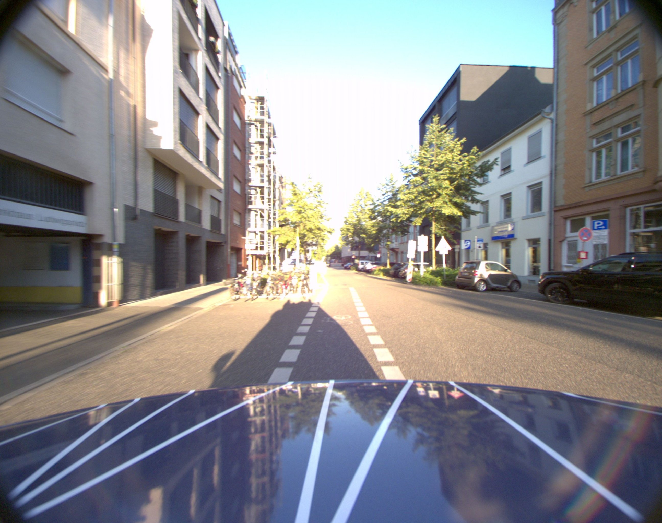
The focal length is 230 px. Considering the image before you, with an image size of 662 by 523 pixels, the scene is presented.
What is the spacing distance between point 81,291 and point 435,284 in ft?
51.2

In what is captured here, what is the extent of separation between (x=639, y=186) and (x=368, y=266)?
934 inches

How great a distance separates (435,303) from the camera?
335 inches

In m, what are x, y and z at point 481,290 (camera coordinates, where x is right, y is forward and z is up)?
(7.22, 11.24, -1.26)

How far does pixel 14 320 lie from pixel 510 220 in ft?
77.5

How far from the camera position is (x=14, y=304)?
7157 millimetres

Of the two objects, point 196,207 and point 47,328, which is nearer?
point 47,328

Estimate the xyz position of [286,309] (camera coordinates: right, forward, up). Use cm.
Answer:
(-156, 795, -154)

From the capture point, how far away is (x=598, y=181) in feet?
37.2

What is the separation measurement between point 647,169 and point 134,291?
2067 cm

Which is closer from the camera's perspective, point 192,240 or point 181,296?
point 181,296

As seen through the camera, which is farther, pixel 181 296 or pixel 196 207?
pixel 196 207

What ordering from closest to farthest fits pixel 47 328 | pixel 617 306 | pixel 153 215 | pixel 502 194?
pixel 47 328
pixel 617 306
pixel 153 215
pixel 502 194

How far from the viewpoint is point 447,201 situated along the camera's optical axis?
15.6 metres

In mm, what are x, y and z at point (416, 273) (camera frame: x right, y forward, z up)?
(6209, 17185, -661)

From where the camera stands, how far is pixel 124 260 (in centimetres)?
795

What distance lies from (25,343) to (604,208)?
2029cm

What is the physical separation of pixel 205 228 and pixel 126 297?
21.6ft

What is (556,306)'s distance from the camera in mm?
8001

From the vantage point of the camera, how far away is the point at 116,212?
25.0 feet

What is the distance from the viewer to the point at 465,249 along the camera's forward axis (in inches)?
777

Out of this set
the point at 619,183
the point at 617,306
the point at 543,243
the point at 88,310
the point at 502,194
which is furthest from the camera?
the point at 502,194

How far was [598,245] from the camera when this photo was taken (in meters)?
9.55
